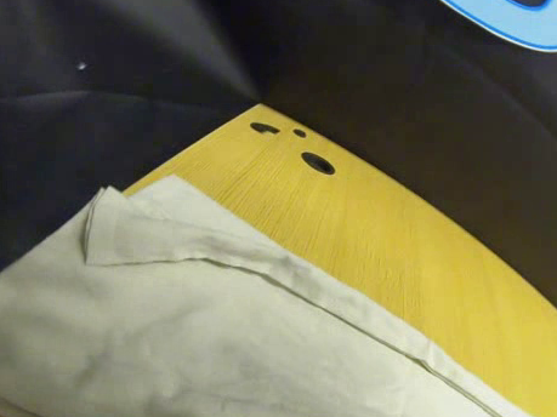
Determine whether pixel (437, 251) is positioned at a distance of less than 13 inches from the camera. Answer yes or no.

no

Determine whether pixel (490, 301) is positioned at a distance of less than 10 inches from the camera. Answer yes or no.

no

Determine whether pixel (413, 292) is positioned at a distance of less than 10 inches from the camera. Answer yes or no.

no

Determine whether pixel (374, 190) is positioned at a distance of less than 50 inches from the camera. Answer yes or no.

yes

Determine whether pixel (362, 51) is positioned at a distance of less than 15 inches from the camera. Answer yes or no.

no

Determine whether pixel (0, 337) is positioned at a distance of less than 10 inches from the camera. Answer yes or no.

yes

